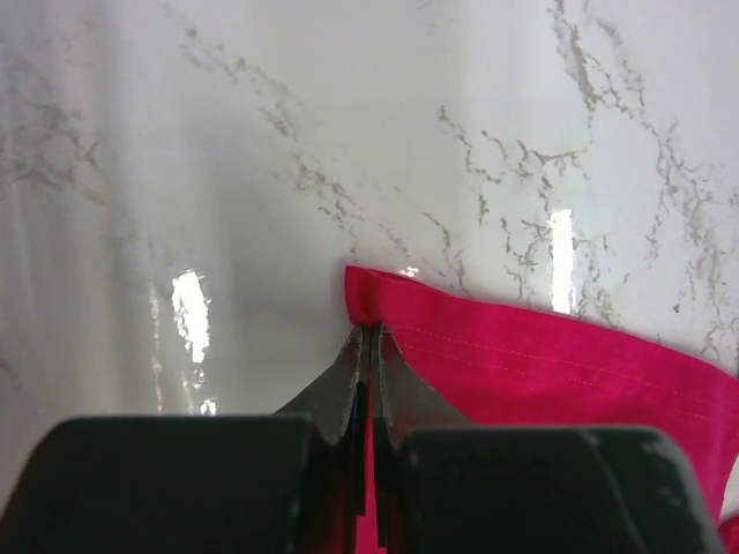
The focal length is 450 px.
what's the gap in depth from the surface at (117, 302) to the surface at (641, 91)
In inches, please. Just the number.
0.9
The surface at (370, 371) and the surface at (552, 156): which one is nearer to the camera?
surface at (370, 371)
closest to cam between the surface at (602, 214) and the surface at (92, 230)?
surface at (92, 230)
